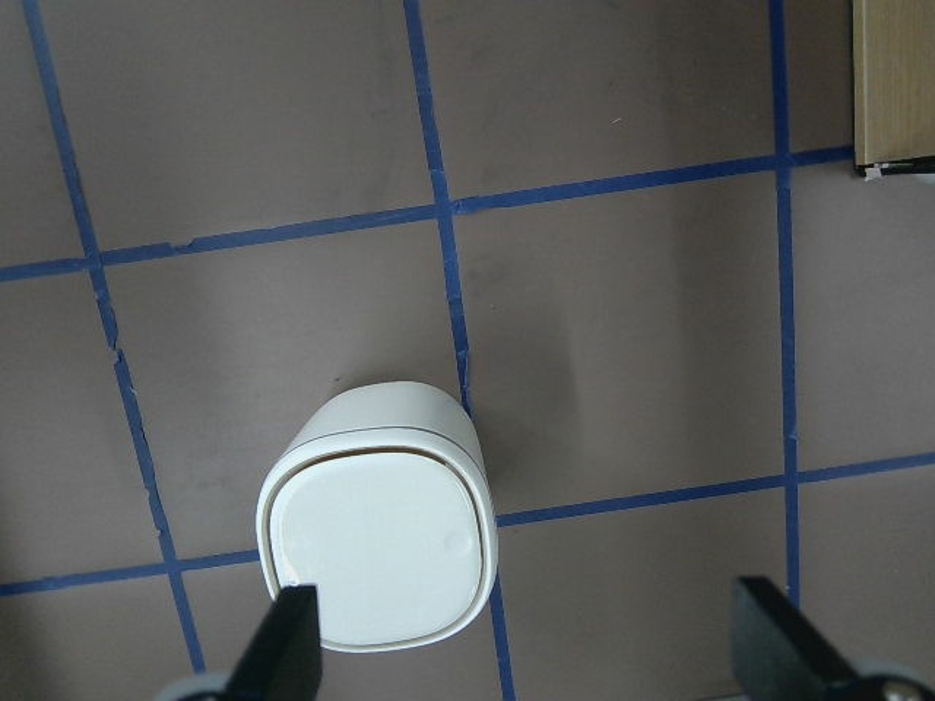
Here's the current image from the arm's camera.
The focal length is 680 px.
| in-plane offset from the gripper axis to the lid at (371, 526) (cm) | left: 6.7, down: 5.7 |
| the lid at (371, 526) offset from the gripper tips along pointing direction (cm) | 20.6 |
